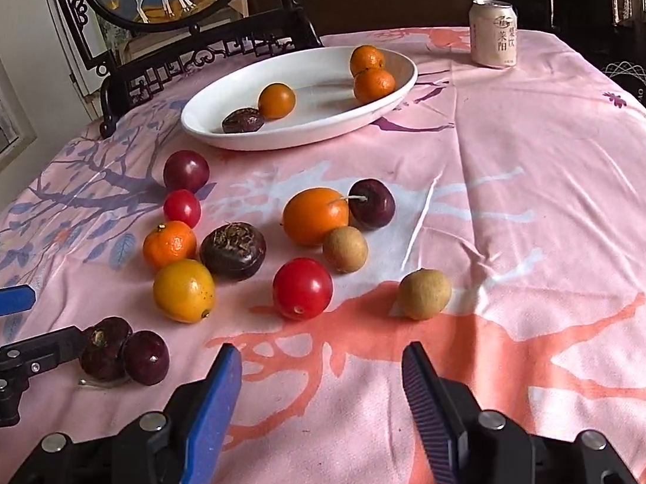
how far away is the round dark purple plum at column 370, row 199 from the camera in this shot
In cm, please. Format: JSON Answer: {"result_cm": 21.3}
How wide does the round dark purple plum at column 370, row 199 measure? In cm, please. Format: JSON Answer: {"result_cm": 2.7}
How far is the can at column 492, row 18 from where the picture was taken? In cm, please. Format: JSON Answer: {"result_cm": 34.8}
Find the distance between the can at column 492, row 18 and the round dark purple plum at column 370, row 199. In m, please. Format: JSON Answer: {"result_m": 0.351}
